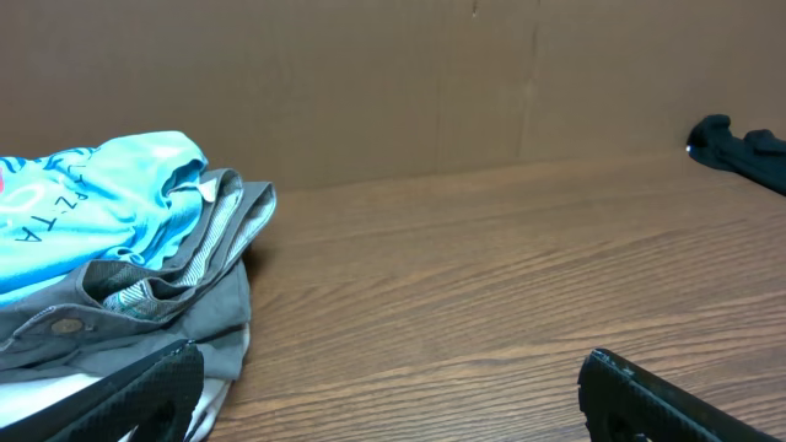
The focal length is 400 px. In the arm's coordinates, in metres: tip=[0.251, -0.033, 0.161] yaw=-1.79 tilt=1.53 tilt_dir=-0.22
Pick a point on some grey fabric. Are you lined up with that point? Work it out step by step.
Grey fabric: at (64, 333)
Spot straight below the gripper: below the image
Error right in the image ≈ -0.199 m
Error up in the image ≈ 0.108 m
Image right, in the arm's axes = (cos(yaw), sin(yaw)) = (cos(-1.79), sin(-1.79)) = (-0.217, -0.976)
Image up, in the arm's axes = (-sin(yaw), cos(yaw)) = (0.976, -0.217)
Move = error right × image right + error up × image up = -0.199 × (-0.217, -0.976) + 0.108 × (0.976, -0.217) = (0.149, 0.171) m
Goal = tip + move = (0.251, -0.033) + (0.149, 0.171) = (0.400, 0.138) m
Distance to move = √(0.149² + 0.171²) = 0.227 m
Lined up (within 0.02 m)? 0.227 ≥ 0.02, so no
